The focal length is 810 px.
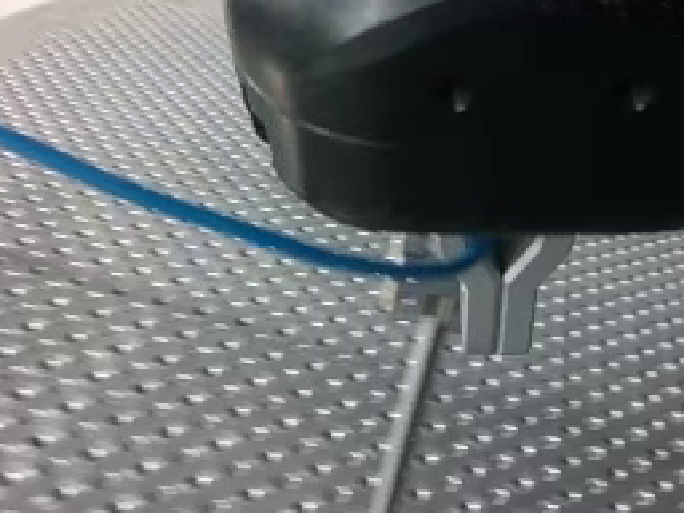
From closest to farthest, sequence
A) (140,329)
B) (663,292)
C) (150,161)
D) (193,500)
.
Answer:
(193,500) → (140,329) → (663,292) → (150,161)

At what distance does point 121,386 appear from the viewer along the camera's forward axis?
0.344 m

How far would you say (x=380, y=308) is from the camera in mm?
420

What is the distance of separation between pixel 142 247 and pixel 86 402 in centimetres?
12.2

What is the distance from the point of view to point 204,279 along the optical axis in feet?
1.381

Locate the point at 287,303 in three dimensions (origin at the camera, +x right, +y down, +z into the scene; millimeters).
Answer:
(-27, 23, 411)

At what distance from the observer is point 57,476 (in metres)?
0.298

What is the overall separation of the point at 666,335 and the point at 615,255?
0.087 m

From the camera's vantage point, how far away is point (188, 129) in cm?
57.5

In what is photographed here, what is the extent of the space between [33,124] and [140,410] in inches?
11.16

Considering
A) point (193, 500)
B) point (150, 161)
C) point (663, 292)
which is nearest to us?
point (193, 500)

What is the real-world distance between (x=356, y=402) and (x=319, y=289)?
0.088 meters

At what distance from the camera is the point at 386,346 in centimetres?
39.4

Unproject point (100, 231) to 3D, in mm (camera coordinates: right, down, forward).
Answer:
(-126, -13, 446)

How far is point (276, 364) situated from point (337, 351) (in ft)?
0.103

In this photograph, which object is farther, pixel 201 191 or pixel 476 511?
pixel 201 191

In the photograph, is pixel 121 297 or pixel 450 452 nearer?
pixel 450 452

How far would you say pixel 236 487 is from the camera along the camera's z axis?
0.303m

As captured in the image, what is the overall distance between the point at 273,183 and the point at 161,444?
0.241m

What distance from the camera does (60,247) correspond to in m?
0.428

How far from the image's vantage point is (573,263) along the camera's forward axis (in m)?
0.493

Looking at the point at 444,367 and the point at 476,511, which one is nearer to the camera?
the point at 476,511

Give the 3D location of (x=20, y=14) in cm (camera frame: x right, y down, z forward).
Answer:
(-26.9, -20.3, 72.8)
